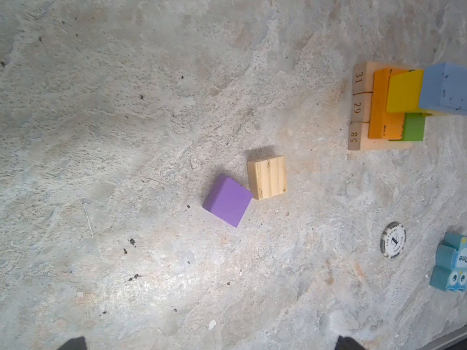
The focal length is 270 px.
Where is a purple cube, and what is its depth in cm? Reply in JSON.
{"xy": [228, 201], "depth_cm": 21.2}
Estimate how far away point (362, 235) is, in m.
0.30
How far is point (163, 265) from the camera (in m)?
0.22
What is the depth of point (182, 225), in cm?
21.8
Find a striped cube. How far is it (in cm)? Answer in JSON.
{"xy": [267, 176], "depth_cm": 22.3}
